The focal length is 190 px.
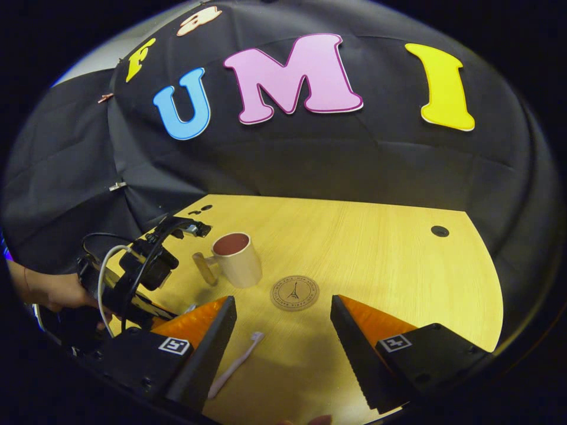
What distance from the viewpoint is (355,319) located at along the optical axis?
10.1cm

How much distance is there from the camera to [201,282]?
36.6 cm

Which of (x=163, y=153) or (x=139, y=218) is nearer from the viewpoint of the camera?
(x=163, y=153)

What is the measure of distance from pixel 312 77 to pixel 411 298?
1.889 ft

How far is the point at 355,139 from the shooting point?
1.489ft

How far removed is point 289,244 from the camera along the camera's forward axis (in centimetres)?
44.0

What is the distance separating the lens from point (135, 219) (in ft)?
3.105

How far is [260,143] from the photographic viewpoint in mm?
560

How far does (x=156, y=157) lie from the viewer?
0.752 metres

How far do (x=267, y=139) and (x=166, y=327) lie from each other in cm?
57.0

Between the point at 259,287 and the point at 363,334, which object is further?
the point at 259,287

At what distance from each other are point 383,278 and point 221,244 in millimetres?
311

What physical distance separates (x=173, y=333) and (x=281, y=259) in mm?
327

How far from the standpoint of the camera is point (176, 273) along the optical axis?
404 millimetres

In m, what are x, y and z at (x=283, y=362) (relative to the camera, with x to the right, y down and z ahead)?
(0.003, 0.231, 0.181)

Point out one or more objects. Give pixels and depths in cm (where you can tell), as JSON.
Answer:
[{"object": "coaster", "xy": [295, 292], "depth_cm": 30.6}, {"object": "counter", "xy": [398, 260], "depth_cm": 32.2}, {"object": "toothbrush", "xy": [235, 365]}, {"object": "cup", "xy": [237, 260], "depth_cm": 30.8}]

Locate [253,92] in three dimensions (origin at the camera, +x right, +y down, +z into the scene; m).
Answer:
(-0.079, -0.388, 0.435)
